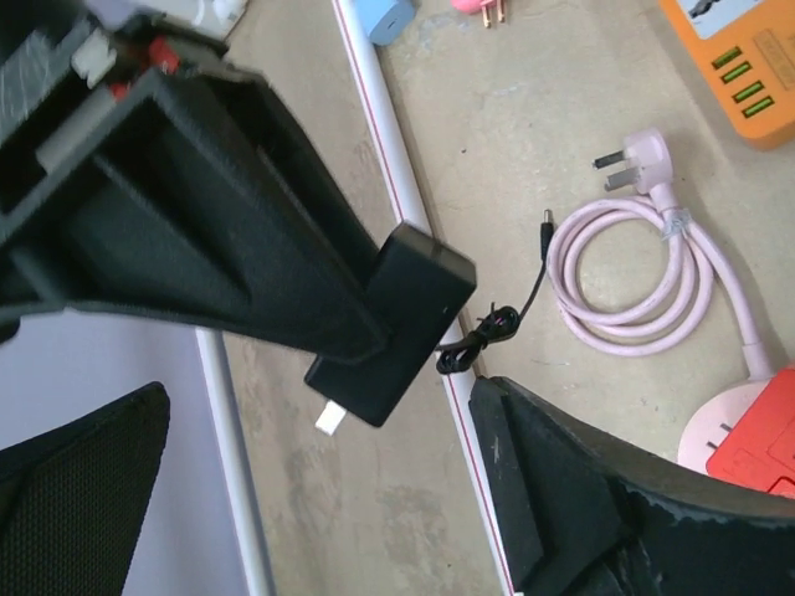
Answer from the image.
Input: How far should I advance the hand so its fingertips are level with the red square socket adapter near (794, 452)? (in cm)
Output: 1.7 cm
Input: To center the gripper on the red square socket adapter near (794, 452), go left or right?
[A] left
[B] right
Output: [B] right
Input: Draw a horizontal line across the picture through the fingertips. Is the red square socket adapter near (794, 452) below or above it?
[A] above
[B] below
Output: [B] below
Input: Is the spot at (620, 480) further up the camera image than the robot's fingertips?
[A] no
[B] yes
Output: [A] no
